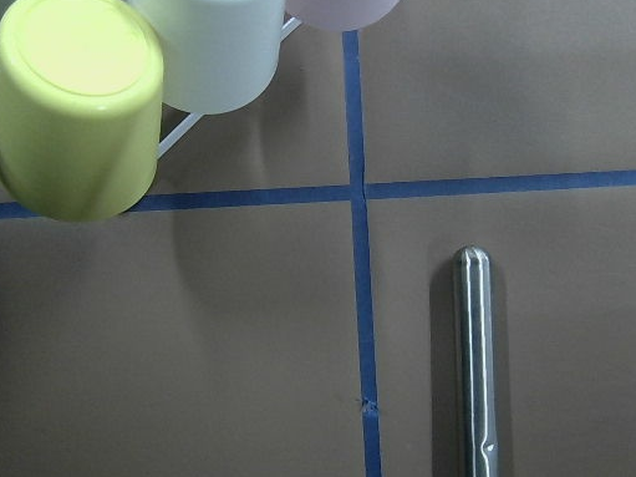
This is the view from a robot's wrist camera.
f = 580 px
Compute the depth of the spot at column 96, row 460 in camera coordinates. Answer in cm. The camera is 35.6cm from the spot at column 96, row 460.
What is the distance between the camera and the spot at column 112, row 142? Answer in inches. About 8.9in from the camera.
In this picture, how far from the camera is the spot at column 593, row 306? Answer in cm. That's 35.8cm.
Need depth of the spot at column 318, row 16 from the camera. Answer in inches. It's about 10.9in away.
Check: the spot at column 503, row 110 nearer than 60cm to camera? yes
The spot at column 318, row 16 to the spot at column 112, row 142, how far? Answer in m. Around 0.116m, point to point.
